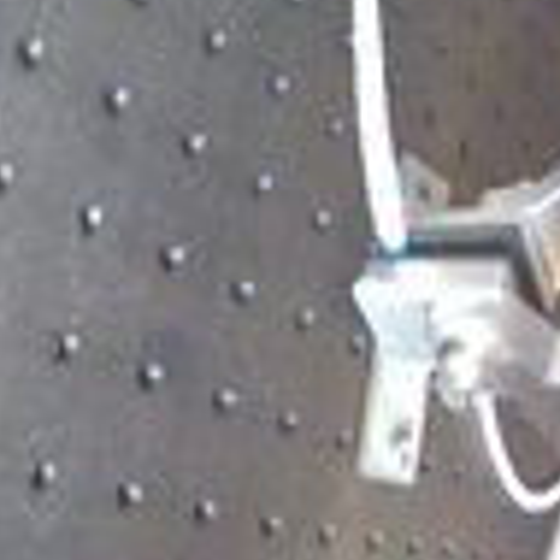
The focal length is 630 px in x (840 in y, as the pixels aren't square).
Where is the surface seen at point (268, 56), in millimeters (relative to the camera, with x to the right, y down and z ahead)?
(-3, -52, 188)

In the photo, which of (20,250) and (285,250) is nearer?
(20,250)

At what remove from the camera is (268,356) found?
0.617ft

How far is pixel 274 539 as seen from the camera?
18.9cm

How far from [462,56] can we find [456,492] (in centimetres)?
13.8

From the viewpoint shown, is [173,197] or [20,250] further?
[173,197]

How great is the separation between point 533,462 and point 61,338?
0.241 meters

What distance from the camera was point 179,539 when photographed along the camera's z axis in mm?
168

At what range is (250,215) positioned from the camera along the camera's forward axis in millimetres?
184

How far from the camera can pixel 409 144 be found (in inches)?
9.07

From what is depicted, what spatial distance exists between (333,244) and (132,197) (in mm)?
72

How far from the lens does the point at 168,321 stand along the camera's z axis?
0.546 ft

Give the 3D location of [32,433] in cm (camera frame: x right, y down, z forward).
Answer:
(-6.0, 2.8, 14.2)

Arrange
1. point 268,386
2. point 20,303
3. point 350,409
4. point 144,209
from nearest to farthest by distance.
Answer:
1. point 20,303
2. point 144,209
3. point 268,386
4. point 350,409

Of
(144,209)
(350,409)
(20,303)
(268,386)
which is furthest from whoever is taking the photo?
(350,409)

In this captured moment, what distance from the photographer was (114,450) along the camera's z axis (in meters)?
0.156

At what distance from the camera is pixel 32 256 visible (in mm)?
143

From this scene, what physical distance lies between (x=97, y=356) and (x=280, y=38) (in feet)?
0.306

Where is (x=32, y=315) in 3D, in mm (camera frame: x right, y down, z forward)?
(-59, 6, 143)

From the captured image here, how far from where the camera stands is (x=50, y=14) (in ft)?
0.476

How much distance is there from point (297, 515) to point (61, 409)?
0.083 m

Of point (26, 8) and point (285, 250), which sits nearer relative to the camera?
point (26, 8)

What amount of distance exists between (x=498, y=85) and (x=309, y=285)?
5.37 inches
